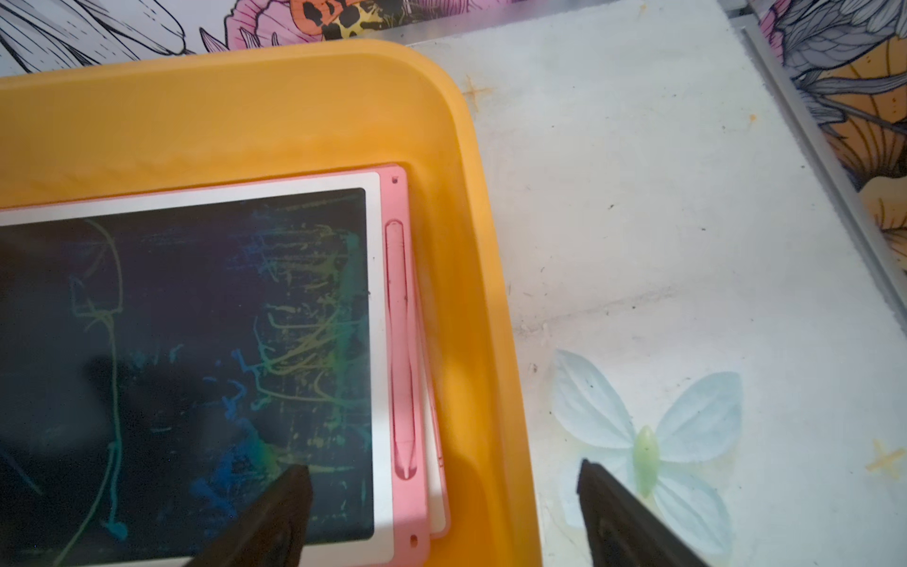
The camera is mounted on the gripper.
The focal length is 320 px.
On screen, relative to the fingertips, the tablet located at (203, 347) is higher.
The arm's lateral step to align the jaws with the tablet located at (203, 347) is 13.0 centimetres to the left.
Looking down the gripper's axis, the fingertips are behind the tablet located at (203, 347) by 7.6 centimetres.
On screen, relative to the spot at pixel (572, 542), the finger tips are higher.
